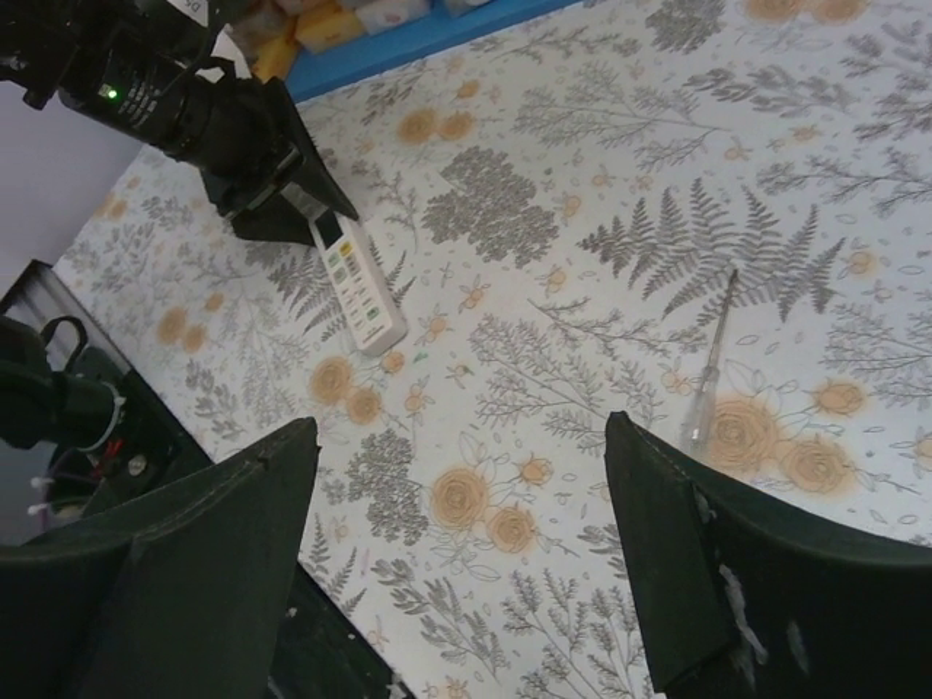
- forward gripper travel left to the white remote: 21.4cm.
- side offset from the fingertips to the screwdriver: Right: 13.3cm.
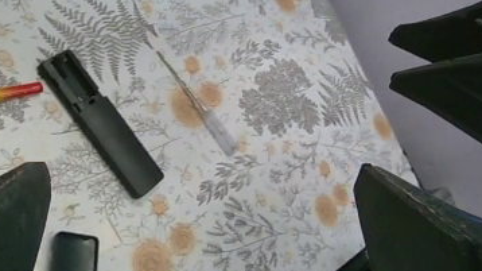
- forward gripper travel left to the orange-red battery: 22.1cm.
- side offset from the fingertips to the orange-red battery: Left: 15.0cm.
